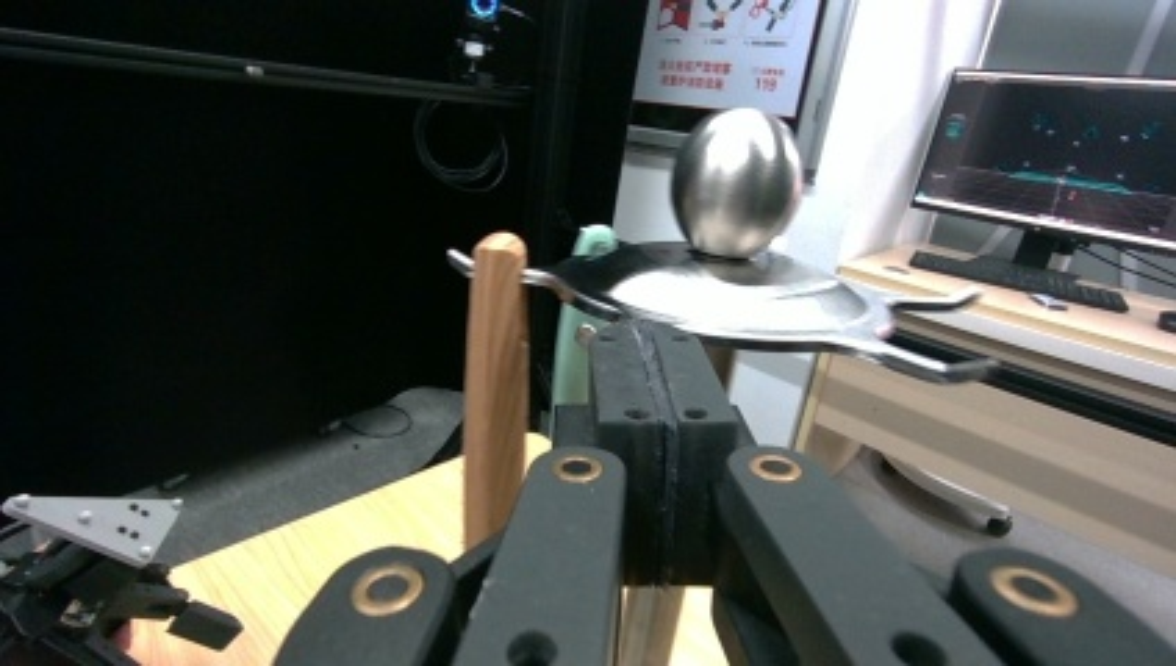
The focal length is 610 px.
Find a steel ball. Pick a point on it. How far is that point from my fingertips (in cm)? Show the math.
Where the fingertips would meet: pixel (634, 367), depth ~ 11.2 cm
Steel ball: pixel (739, 165), depth ~ 13.6 cm
Forward = object depth - fingertip depth = 13.6 - 11.2 = 2.4 cm
Right of the fingertips ~ 2.6 cm
Down from the fingertips ~ -4.4 cm
Straight-line distance = sqrt(forward**2 + right**2 + down**2) = sqrt(2.4**2 + 2.6**2 + (-4.4)**2) = 5.6 cm
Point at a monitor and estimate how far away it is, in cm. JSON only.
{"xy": [1060, 148], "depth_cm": 140.5}
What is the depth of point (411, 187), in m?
1.579
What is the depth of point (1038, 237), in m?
1.536
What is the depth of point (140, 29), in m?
1.036
